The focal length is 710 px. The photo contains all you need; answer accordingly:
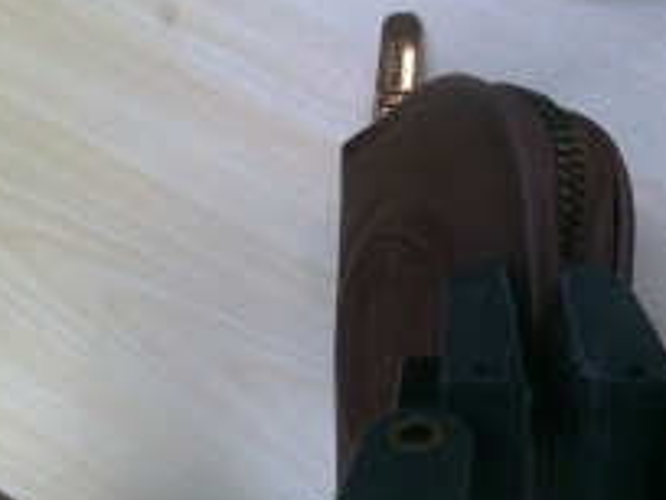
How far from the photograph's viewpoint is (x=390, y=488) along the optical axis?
6.4 cm

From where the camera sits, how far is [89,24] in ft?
0.711

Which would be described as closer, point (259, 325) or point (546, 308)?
point (546, 308)

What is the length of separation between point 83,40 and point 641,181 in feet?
0.521

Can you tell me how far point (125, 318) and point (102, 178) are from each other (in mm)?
41

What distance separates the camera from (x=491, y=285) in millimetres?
97

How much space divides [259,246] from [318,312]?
24 mm

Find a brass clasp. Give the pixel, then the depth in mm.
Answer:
(396, 57), 182 mm

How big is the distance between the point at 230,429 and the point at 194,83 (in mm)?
96

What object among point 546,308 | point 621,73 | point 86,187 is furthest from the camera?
point 86,187

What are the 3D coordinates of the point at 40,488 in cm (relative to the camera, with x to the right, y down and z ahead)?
(-8.7, 7.2, 23.0)

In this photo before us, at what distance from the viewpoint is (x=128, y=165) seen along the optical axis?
214mm

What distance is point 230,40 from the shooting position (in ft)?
0.659

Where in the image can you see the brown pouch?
(461, 214)

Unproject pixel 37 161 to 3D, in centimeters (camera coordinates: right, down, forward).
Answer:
(-8.4, -2.5, 22.5)

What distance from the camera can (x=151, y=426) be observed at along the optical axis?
0.706 feet

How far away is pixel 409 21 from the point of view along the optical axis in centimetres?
18.1

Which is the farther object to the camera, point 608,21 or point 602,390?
point 608,21

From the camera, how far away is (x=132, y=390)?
21.7cm
